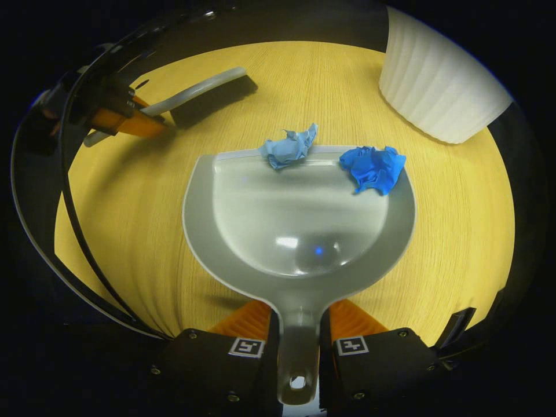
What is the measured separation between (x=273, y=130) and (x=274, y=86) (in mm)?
92

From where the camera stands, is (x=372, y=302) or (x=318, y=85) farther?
(x=318, y=85)

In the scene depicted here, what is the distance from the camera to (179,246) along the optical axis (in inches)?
6.54

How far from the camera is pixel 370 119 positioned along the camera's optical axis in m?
0.167

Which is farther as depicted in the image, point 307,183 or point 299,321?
point 307,183

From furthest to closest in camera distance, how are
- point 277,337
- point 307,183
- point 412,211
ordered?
point 307,183, point 412,211, point 277,337

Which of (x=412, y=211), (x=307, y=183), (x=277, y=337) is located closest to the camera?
(x=277, y=337)

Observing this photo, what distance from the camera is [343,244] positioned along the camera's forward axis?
0.136 meters

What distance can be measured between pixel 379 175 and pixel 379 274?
0.086 metres

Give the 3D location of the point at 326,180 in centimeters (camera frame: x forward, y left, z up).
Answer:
(15.0, -4.0, 2.7)

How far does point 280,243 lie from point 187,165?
140mm

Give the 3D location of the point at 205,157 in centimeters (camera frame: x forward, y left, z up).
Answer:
(15.9, 6.9, 5.3)

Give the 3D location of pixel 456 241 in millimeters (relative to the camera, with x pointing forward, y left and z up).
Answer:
(121, -179, -38)

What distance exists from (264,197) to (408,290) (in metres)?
0.161

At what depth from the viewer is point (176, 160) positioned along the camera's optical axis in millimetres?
191

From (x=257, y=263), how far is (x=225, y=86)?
27.7 cm

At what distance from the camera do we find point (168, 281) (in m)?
0.158

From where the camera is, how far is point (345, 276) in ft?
0.388

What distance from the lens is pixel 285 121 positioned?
0.180 metres

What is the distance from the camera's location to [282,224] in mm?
149

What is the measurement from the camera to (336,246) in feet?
0.448

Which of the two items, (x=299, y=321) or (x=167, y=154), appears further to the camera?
(x=167, y=154)

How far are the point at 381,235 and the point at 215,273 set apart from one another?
12.8 centimetres
